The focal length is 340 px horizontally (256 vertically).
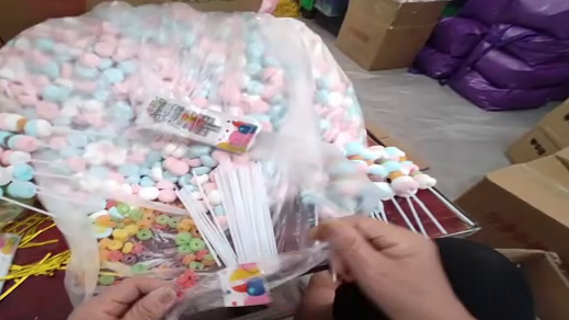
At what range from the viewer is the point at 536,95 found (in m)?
1.841

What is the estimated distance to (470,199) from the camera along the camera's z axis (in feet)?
3.552

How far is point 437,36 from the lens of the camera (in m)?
2.041

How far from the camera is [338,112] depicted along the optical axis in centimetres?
49.6

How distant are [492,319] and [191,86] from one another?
0.458m

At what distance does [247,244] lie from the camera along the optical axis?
1.219 ft

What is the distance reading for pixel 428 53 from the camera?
209.3 centimetres

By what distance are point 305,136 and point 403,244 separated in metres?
0.240

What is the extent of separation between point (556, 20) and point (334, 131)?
159.4 cm

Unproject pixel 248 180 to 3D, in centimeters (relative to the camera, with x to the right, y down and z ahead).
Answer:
(-4.6, 3.5, 41.2)

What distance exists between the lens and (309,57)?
20.46 inches

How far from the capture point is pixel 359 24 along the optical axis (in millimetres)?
2024

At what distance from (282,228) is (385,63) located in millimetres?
1958

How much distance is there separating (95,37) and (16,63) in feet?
0.356

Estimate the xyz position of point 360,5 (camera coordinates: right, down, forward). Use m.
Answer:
(0.350, -1.008, 1.964)

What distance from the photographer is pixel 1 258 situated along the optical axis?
31.8 cm

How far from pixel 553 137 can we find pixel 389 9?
40.81 inches

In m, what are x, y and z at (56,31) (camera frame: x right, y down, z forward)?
(-0.301, -0.223, 0.434)
